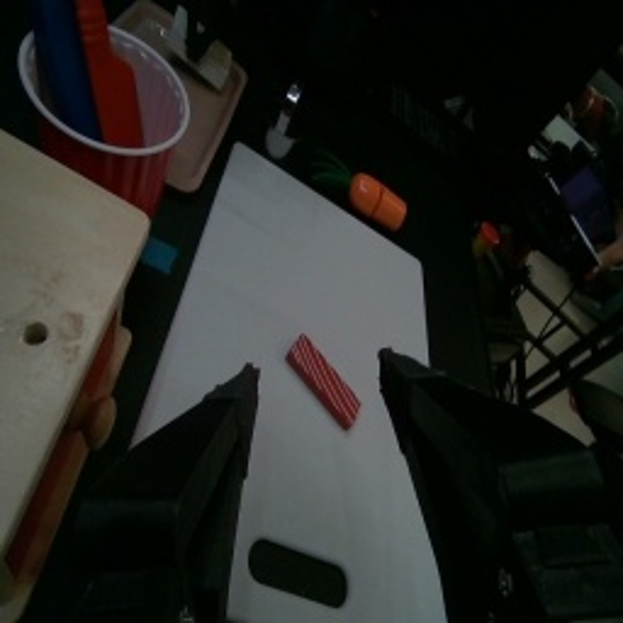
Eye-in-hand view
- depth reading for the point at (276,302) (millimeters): 394
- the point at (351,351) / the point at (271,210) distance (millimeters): 156
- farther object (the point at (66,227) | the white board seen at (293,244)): white board seen at (293,244)
